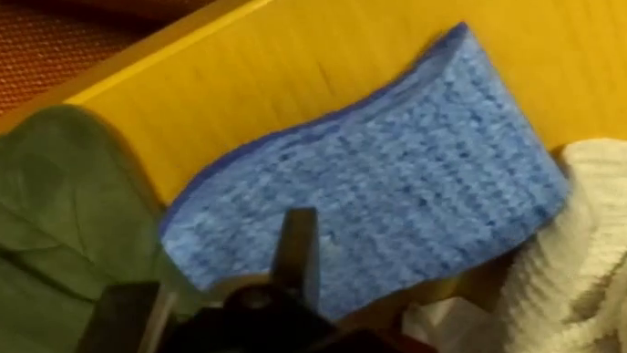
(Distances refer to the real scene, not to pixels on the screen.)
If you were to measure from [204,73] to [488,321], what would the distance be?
12.8 cm

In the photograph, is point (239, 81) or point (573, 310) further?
point (573, 310)

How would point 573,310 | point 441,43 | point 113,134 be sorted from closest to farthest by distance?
point 441,43
point 113,134
point 573,310

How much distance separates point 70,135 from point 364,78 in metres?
0.086

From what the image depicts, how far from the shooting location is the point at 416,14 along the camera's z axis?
189 millimetres

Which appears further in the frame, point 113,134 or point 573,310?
point 573,310

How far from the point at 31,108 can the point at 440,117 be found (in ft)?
0.408

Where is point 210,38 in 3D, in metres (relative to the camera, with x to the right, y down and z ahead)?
(-0.028, -0.039, 0.191)

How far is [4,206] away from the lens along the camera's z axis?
0.667ft

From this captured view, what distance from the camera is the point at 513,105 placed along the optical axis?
18.2 centimetres

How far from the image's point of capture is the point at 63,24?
0.481m

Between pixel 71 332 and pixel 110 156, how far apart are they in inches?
2.09

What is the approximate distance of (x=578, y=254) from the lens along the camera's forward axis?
7.83 inches

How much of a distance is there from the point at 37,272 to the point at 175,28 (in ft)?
0.270

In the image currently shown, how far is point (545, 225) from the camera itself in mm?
198

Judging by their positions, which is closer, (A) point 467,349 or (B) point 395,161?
(B) point 395,161

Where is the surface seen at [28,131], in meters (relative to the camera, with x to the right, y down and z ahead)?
(-0.080, -0.013, 0.200)

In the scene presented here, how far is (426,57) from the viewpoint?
0.185 m

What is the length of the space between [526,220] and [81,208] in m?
0.129

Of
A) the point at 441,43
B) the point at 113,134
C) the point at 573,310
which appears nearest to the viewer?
the point at 441,43

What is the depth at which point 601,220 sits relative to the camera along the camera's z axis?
217mm

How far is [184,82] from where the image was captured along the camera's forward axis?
19.6cm

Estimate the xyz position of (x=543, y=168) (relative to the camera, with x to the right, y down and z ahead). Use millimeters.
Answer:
(66, -2, 186)
